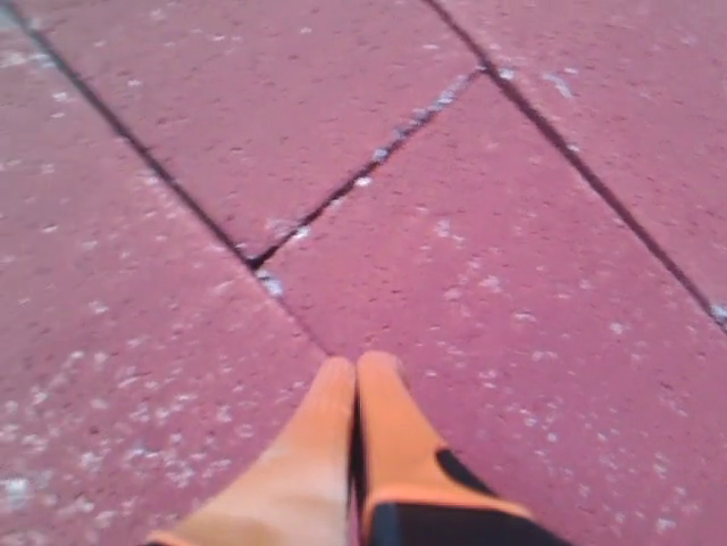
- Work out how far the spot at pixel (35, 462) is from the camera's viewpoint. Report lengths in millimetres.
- ~163 millimetres
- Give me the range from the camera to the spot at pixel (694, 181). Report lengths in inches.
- ~8.5 inches
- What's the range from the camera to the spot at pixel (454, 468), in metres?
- ~0.077 metres
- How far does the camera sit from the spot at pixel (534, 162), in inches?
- ~8.2 inches
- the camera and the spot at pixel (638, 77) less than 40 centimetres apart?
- yes
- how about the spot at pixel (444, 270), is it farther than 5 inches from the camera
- yes
